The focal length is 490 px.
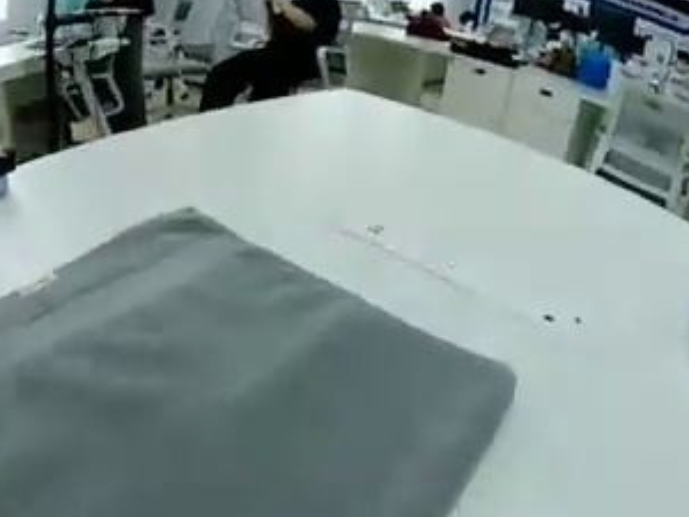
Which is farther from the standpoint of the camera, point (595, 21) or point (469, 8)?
point (469, 8)

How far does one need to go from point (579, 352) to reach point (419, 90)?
3658 millimetres

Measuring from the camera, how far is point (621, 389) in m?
0.346

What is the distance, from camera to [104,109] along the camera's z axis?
216.0 cm

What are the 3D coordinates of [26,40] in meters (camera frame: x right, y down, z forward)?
(-1.953, -1.447, 2.349)

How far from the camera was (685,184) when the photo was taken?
6.895 feet

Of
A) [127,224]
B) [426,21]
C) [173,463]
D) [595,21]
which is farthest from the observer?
[595,21]

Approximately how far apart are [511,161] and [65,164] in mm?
726

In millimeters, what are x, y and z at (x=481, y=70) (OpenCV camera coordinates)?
(770, -1087, 2551)

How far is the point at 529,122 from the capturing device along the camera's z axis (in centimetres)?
247.2

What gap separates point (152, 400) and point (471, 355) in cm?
23.2

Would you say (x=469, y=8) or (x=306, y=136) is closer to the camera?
(x=306, y=136)

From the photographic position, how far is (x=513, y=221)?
1.947ft

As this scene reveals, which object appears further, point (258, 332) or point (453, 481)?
point (258, 332)

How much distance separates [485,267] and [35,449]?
1.395 feet

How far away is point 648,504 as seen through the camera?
249 mm

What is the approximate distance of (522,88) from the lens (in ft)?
8.001

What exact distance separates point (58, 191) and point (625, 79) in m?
2.915

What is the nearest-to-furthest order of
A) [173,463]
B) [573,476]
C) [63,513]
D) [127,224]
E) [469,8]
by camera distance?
[63,513] < [173,463] < [573,476] < [127,224] < [469,8]

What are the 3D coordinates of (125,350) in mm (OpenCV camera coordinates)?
(-154, 61, 312)

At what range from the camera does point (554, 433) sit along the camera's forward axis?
29.9 centimetres

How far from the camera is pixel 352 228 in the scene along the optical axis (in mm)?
511

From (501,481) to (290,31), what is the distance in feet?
8.627
